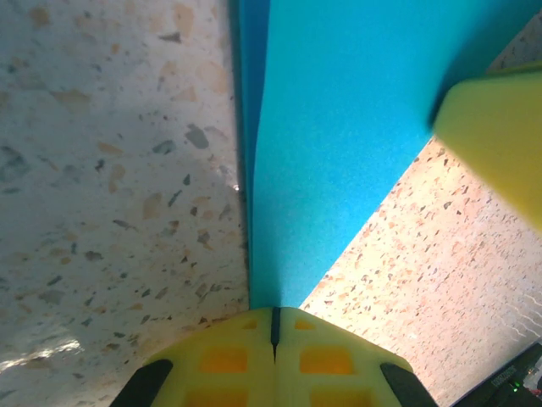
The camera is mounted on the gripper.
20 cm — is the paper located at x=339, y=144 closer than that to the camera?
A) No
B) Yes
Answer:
B
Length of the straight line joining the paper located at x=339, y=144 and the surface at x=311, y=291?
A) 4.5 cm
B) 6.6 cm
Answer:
A
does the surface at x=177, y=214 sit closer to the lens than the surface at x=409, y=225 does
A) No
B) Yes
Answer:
B
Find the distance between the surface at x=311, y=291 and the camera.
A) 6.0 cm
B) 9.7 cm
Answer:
B
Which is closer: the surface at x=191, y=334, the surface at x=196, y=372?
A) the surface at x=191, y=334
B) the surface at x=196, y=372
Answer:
B
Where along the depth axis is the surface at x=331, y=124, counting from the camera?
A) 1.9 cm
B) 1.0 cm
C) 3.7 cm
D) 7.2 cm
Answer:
D
